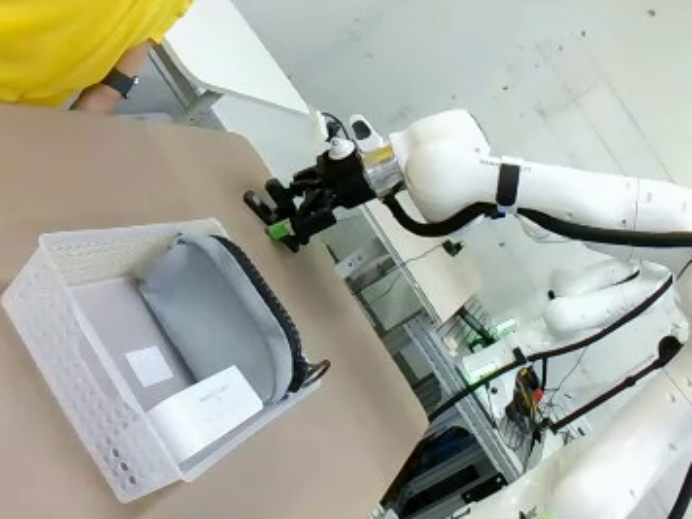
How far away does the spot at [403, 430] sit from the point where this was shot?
Somewhere near 1029 millimeters.
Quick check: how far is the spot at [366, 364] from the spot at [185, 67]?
They're about 620 millimeters apart.
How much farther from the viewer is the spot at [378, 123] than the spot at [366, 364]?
About 2575 millimeters.
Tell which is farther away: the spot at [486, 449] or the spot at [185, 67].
the spot at [486, 449]
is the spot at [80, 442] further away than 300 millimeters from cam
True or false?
true
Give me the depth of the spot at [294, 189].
That's 1063 millimeters.
